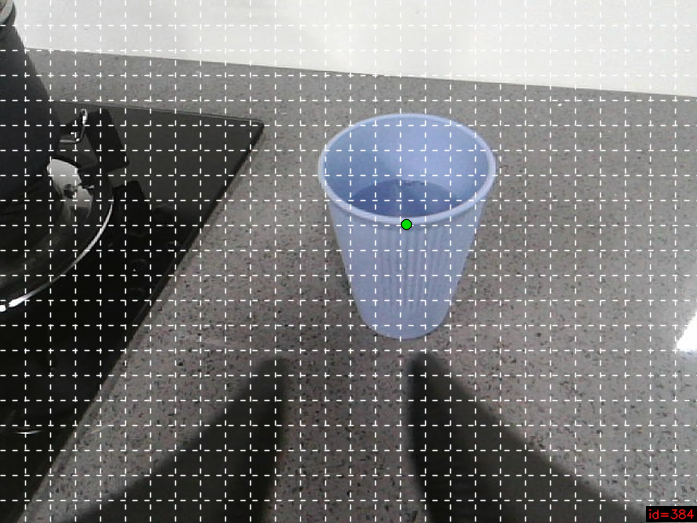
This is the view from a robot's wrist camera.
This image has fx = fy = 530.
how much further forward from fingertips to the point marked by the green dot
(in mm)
About 110 millimetres along the axis.
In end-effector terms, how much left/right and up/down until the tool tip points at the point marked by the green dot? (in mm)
Correction is 23 millimetres right and 4 millimetres up.
